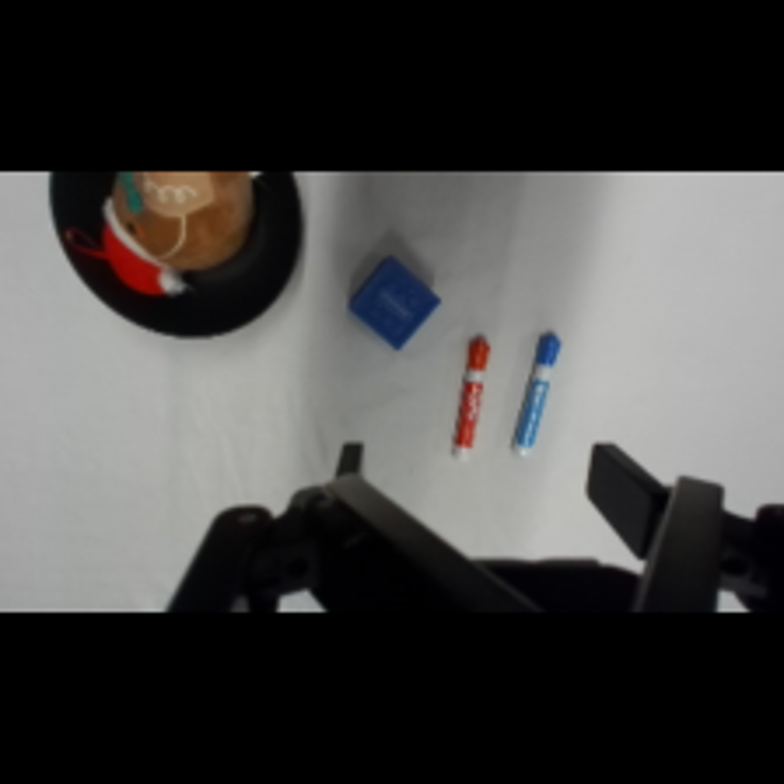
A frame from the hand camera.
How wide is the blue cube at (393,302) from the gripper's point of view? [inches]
2.4 inches
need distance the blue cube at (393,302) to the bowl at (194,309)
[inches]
6.6 inches
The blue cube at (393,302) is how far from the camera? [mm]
351 millimeters
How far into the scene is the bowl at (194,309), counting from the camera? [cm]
35.5 centimeters
